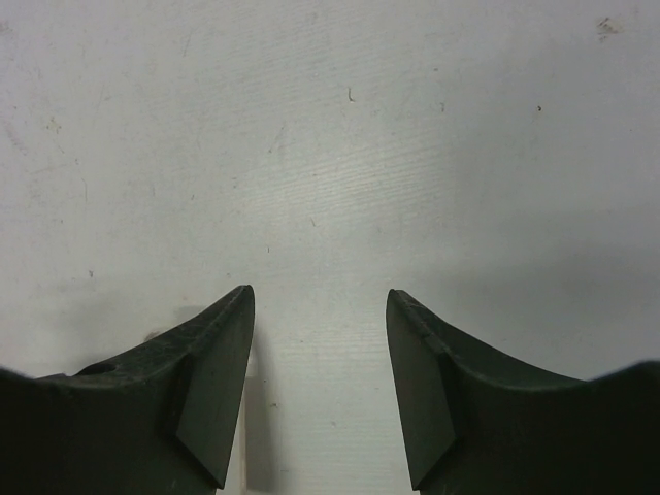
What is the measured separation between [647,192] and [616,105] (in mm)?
50

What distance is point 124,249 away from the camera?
32.4 cm

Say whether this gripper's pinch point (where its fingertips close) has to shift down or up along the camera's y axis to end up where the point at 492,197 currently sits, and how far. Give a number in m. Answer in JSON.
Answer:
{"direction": "up", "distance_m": 0.048}

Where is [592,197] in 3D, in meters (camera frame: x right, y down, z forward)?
(0.148, -0.027, 0.225)

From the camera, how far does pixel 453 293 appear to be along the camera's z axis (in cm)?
25.2

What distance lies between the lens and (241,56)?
0.279 meters

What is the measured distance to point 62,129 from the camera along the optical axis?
33.2 centimetres

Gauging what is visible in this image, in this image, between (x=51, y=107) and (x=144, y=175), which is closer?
(x=144, y=175)

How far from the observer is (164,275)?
12.38 inches

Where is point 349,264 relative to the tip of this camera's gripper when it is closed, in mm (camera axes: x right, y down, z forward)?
(17, -7, 121)

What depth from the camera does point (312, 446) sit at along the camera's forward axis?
29.0cm

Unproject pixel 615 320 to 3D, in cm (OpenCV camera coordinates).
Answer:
(16.3, 4.2, 22.7)

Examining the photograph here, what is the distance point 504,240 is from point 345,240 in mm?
98

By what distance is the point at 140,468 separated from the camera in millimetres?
64

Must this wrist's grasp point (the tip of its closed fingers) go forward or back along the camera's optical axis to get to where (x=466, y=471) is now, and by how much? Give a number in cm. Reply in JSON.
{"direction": "back", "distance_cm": 7.8}

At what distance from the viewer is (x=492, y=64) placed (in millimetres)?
234

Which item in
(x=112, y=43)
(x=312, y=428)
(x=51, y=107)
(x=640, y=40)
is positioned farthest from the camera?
(x=51, y=107)

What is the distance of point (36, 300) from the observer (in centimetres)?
35.8

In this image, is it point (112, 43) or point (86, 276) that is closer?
point (112, 43)

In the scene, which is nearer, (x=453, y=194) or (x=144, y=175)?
(x=453, y=194)

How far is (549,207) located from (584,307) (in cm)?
6.1

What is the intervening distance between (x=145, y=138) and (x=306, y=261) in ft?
0.518

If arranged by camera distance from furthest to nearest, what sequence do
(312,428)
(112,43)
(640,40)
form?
(112,43)
(312,428)
(640,40)

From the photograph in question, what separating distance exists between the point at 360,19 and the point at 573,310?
0.219 meters

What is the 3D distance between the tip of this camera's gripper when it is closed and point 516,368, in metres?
0.082

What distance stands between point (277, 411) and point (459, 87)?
25.0 cm

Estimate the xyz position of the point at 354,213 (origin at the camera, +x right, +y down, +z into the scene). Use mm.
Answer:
(17, -21, 266)
